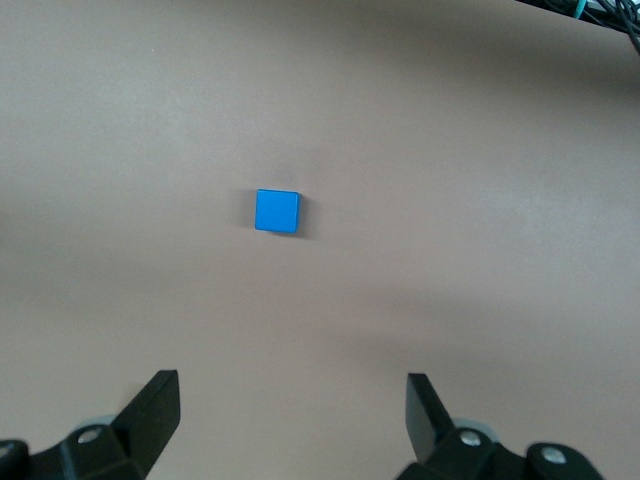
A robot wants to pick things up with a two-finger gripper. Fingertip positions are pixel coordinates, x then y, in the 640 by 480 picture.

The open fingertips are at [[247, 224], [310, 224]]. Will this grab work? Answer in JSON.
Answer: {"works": true}

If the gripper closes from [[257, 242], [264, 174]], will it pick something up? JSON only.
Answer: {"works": true}

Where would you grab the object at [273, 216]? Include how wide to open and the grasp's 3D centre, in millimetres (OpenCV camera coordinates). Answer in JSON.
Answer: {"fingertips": [[251, 208], [308, 211]], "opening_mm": 73, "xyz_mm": [-54, -40, 493]}

